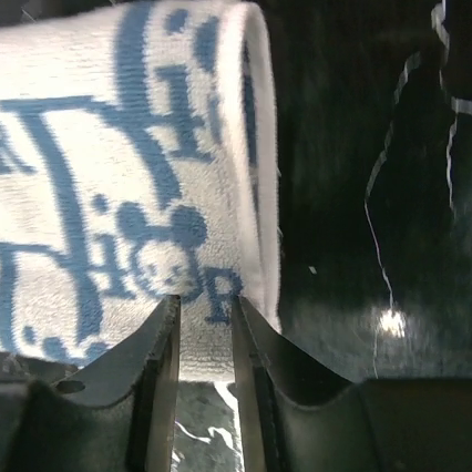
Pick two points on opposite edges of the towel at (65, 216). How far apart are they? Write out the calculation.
True size ≈ 12.4 cm
Edge pixels: (65, 19), (65, 361)
Size in pixels = 361 - 19 = 342 px
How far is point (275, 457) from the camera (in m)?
0.07
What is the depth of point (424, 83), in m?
0.12
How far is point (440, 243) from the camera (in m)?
0.13
